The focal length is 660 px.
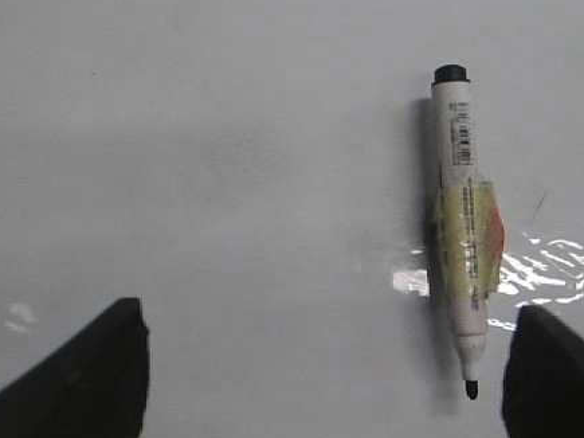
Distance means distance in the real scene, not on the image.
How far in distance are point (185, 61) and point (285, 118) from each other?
0.050m

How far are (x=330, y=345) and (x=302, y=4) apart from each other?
0.148 meters

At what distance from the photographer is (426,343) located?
0.929 feet

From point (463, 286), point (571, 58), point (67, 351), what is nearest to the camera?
point (67, 351)

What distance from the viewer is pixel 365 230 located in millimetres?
284

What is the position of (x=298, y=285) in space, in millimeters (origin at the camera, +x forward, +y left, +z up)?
(284, -3, -28)

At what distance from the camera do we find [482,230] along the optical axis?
0.257m

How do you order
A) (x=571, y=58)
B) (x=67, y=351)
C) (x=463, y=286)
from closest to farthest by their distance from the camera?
(x=67, y=351) < (x=463, y=286) < (x=571, y=58)

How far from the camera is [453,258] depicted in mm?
256

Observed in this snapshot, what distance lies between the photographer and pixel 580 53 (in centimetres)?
28.2

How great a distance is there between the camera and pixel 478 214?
10.07 inches

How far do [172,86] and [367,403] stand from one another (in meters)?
0.158

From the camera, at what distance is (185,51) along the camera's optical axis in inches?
11.26

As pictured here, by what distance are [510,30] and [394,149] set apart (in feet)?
0.245

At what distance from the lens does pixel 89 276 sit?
286 mm

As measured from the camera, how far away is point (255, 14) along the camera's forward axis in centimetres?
28.5

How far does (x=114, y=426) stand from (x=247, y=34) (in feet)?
0.704

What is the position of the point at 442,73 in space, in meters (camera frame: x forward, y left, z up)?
(0.258, -0.060, 0.058)

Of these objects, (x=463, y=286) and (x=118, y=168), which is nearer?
(x=463, y=286)

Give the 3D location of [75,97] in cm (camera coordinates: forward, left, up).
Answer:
(28.7, 9.2, 5.2)

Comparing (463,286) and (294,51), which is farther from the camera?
(294,51)
